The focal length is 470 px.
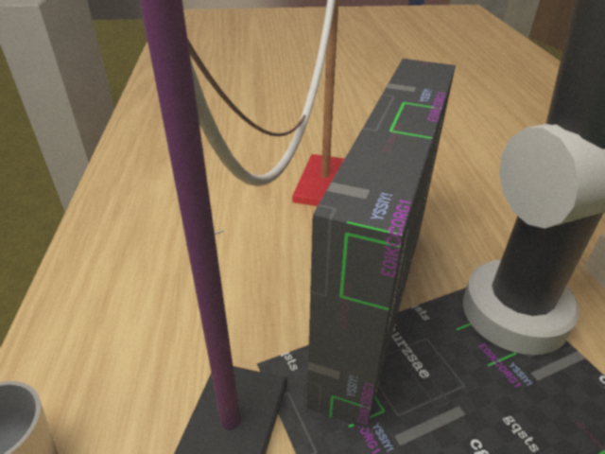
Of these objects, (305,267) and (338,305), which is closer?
(338,305)

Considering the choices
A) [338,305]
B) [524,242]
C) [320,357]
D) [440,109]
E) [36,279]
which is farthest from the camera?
[36,279]

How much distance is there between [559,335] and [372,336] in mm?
230

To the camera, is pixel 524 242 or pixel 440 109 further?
pixel 524 242

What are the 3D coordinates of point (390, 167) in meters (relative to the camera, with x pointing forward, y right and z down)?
(0.326, 0.061, -0.041)

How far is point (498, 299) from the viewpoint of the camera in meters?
0.480

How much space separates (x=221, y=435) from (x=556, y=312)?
13.28 inches

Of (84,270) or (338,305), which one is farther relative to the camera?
(84,270)

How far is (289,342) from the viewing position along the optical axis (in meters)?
0.479

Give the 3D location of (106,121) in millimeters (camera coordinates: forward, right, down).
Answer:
(1714, -709, -381)

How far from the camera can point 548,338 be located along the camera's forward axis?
0.450 m

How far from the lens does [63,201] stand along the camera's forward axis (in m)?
1.598

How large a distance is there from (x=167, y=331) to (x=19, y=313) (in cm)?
16.4

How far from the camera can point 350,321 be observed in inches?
13.05

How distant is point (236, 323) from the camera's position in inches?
19.63

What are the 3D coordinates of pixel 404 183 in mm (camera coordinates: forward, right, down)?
(312, 67, -29)

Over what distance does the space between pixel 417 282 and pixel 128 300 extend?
326 millimetres

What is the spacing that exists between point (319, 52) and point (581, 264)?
400 millimetres

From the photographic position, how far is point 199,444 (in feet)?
1.256

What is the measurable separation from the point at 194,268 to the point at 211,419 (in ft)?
0.605

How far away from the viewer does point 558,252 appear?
0.412m

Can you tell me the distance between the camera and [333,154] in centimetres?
76.9

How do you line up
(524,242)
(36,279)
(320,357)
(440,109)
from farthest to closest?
(36,279), (524,242), (440,109), (320,357)
